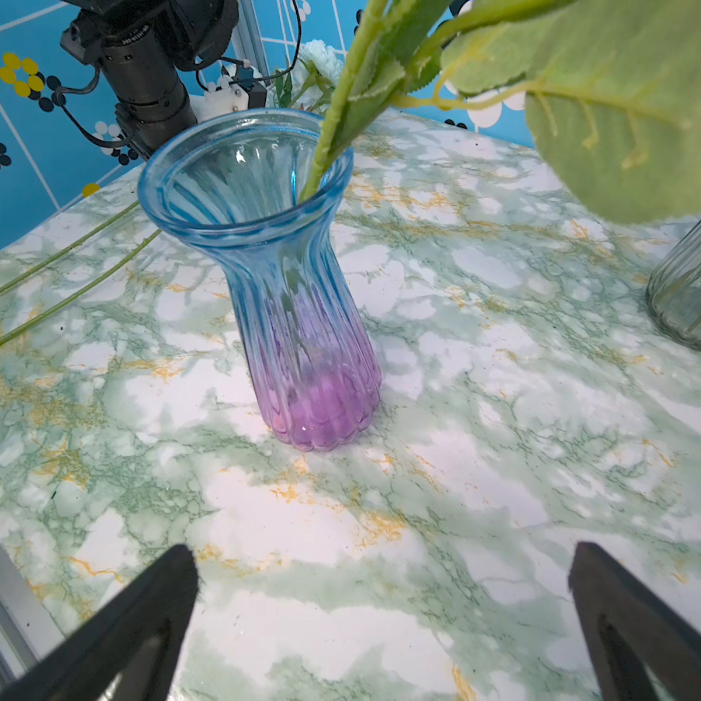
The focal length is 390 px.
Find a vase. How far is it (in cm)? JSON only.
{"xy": [220, 186], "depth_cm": 22.1}
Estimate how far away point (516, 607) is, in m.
0.267
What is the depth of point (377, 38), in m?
0.111
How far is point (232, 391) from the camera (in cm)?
37.2
